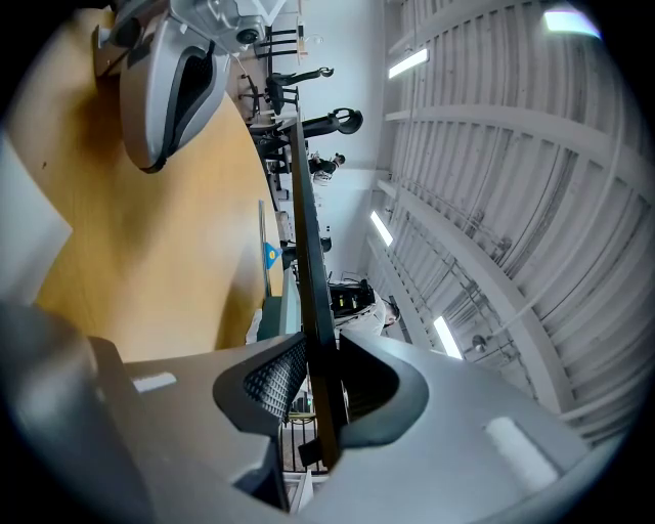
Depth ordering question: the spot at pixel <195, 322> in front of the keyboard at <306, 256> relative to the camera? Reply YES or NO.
NO
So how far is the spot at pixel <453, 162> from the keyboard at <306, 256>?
2.97 m
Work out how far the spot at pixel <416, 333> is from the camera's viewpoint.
2.66 m
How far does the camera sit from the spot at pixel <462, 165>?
1.66 m
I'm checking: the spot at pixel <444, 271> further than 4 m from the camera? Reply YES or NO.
NO
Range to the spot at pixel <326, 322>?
0.11 m
